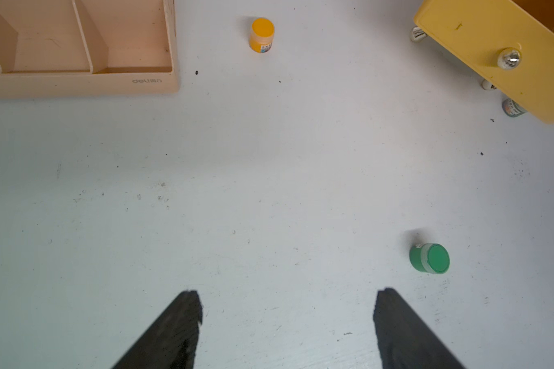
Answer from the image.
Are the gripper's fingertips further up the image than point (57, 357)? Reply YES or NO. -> YES.
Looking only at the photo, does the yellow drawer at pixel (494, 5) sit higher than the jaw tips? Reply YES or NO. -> YES.
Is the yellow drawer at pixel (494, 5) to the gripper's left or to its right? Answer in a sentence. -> Horizontally, the yellow drawer at pixel (494, 5) is offset from the gripper to the right.
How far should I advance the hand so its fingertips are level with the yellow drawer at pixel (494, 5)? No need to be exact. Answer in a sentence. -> Looking down the gripper's axis, the fingertips are behind the yellow drawer at pixel (494, 5) by 26cm.
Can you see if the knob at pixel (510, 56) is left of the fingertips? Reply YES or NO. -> NO
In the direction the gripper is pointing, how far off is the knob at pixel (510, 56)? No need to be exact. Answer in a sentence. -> In the pointing direction, the distance still to close between the jaws and the knob at pixel (510, 56) is 26cm.
